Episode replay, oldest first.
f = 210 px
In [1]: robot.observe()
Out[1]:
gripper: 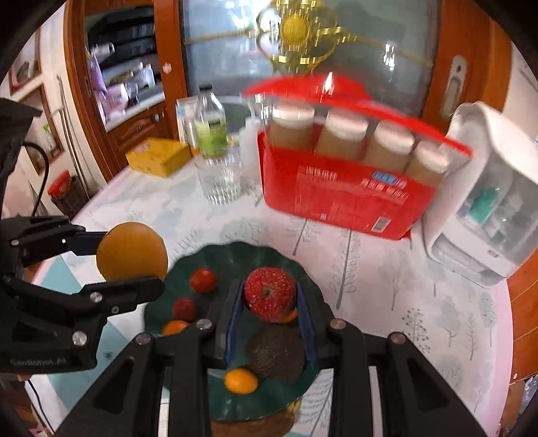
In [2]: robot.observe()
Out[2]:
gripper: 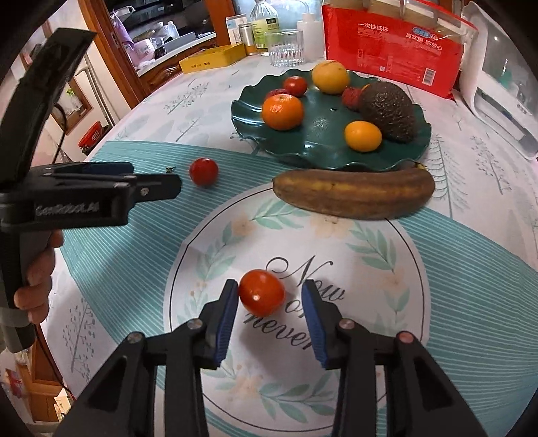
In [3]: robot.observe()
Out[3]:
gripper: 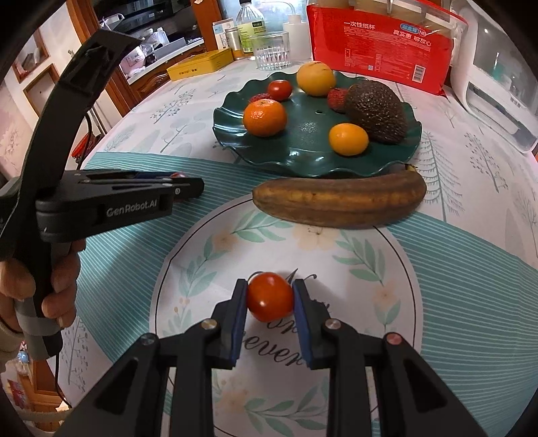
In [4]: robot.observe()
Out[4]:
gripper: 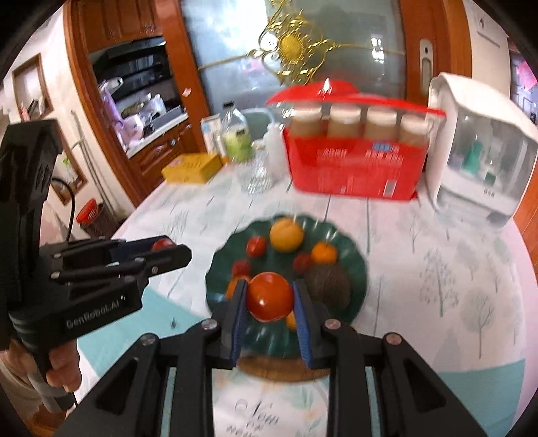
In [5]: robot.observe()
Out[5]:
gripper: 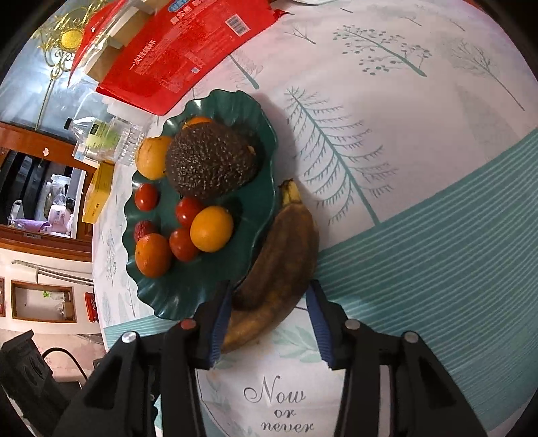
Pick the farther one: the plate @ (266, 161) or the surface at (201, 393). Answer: the surface at (201, 393)
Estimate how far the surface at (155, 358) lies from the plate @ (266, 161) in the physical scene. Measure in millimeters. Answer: 132 millimeters
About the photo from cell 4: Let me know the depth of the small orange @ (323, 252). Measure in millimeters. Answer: 293 millimeters
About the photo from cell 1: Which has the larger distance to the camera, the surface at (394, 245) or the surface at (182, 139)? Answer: the surface at (182, 139)
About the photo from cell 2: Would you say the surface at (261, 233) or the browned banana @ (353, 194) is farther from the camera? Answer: the surface at (261, 233)
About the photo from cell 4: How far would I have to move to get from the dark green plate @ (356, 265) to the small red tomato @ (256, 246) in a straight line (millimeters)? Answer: 160 millimeters
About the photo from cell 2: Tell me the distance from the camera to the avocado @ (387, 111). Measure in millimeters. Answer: 149 millimeters
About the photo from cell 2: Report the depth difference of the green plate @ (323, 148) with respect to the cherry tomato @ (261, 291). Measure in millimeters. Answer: 68 millimeters
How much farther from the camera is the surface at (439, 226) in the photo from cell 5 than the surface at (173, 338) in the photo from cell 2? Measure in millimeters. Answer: 27 millimeters
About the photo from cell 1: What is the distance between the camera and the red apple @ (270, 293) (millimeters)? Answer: 102 millimeters
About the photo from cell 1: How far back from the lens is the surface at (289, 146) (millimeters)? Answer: 249 millimeters
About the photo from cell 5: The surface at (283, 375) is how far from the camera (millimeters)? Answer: 126 millimeters
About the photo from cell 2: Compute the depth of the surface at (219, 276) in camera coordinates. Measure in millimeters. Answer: 147 millimeters
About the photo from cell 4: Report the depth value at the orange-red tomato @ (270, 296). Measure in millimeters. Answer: 105 millimeters
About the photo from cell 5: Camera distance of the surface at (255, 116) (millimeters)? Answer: 142 millimeters
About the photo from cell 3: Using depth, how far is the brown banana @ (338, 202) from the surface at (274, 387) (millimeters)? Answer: 124 millimeters
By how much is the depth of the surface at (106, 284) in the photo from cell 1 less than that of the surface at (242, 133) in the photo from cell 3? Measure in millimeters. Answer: 123 millimeters
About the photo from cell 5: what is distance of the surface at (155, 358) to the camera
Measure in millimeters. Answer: 63 millimeters
